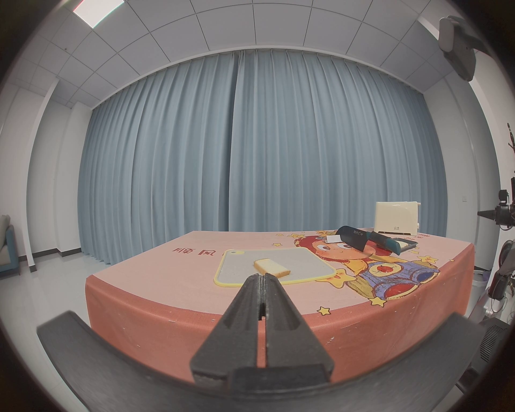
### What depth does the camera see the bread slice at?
0.290 m

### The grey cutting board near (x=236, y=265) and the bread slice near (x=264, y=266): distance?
0.072 m

